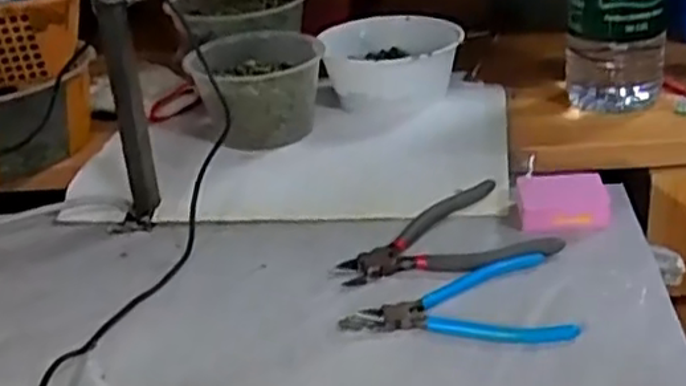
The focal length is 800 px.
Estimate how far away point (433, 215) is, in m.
0.65
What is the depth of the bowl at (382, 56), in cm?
90.7
